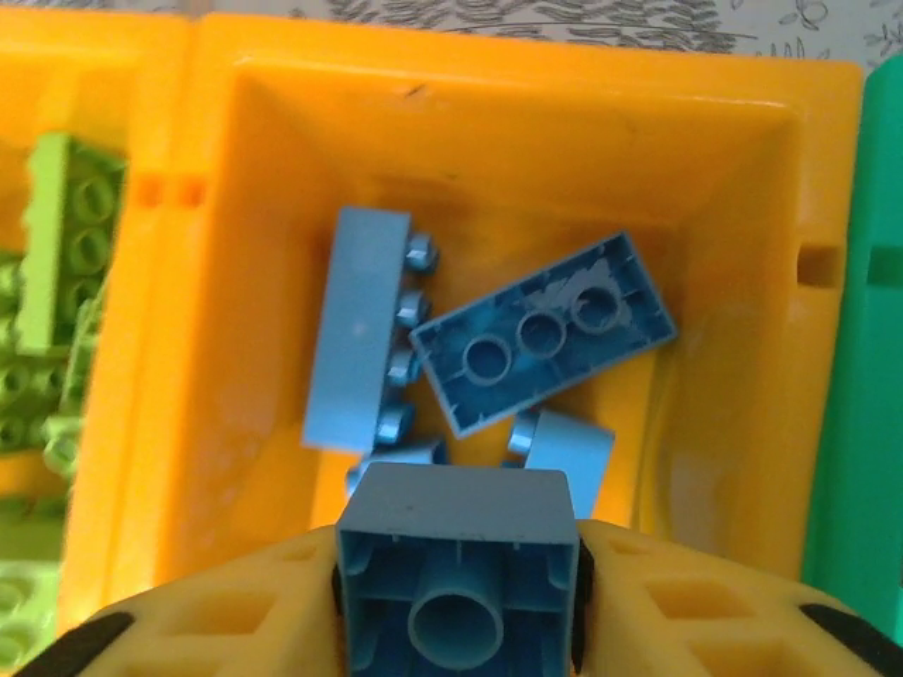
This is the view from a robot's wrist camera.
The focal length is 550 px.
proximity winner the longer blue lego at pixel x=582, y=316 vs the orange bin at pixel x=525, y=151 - the orange bin
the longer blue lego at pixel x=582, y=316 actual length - 63 mm
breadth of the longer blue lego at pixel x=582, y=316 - 30 mm
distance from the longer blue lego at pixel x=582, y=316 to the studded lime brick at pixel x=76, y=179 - 149 mm
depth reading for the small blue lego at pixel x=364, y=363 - 142 mm
